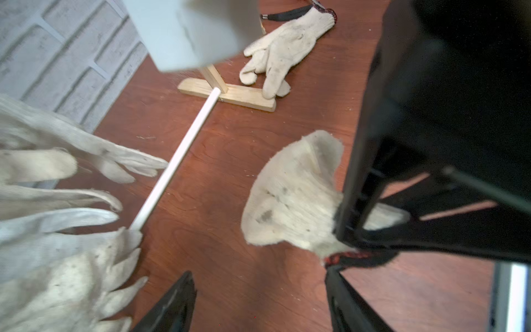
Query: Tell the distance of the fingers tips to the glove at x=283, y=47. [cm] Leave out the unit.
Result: 34.2
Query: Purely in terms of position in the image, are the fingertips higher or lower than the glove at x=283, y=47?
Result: lower
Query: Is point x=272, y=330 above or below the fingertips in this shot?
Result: below
